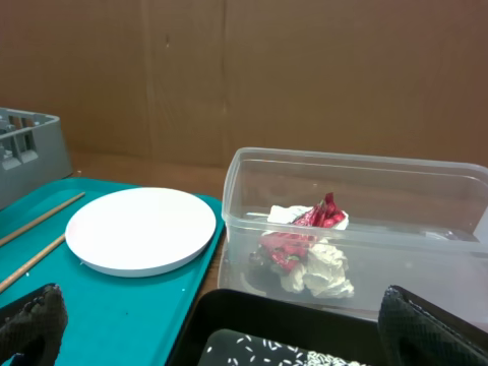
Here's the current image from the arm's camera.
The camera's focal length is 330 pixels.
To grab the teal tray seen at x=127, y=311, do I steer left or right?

left

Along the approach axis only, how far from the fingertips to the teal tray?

16.5 cm

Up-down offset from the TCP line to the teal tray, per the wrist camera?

17.6 cm down

